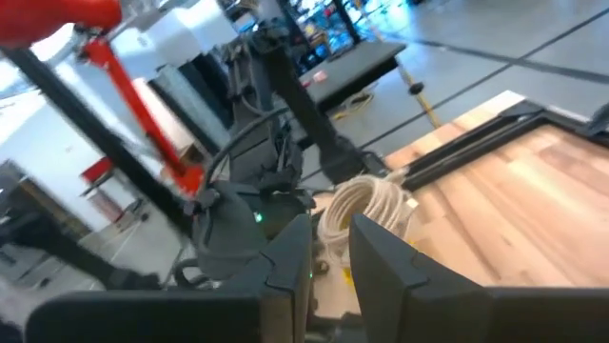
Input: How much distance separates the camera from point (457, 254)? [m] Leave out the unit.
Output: 0.47
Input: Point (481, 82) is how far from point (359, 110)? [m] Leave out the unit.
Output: 1.34
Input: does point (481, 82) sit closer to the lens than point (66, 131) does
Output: Yes
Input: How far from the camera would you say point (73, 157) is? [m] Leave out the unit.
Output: 4.89
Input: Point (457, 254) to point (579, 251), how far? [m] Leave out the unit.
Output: 0.14
